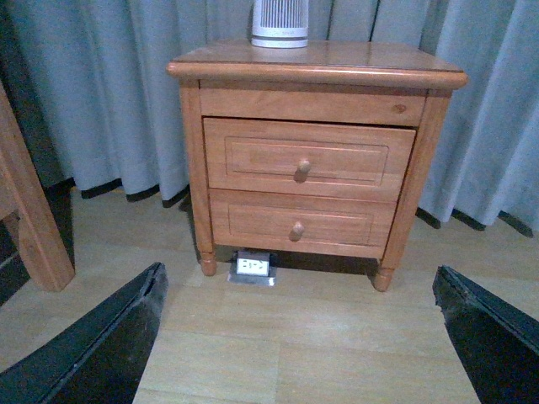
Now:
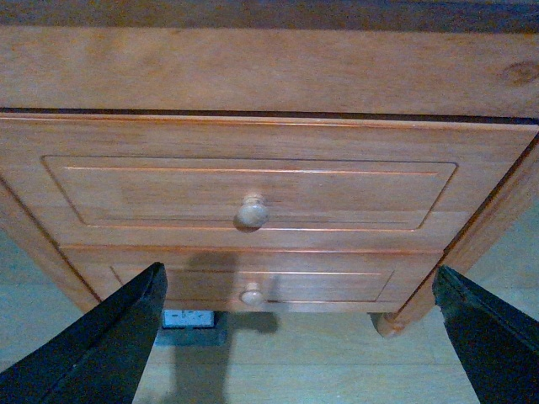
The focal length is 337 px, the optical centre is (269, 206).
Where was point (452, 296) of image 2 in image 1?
on the gripper
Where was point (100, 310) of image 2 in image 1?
on the gripper
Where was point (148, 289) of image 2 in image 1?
on the gripper
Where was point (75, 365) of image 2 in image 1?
on the gripper
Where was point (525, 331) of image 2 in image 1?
on the gripper
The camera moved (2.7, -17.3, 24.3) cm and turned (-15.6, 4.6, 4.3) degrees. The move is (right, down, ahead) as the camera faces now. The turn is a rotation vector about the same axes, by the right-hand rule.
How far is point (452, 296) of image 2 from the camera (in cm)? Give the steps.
In image 1: it moves with the camera, so can't triangulate
Depth ≈ 9.2 cm
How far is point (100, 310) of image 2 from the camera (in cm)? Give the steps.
In image 1: it moves with the camera, so can't triangulate
Depth ≈ 7.6 cm
